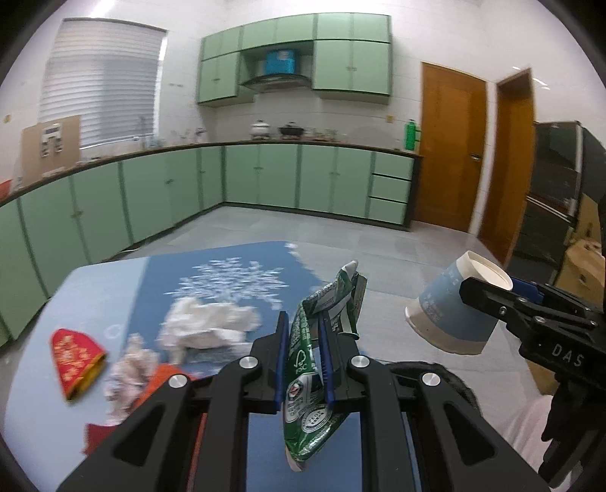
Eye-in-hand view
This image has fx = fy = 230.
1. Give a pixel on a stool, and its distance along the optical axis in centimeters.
I don't see a stool.
2. Find the blue table and give the pixel.
[110, 280]
3. Between pixel [146, 292] and the pinkish paper wad at [130, 367], which is further from where the shot was taken?
pixel [146, 292]
4. Point to the cup, then give the depth in centimeters.
[450, 310], 14.1 cm
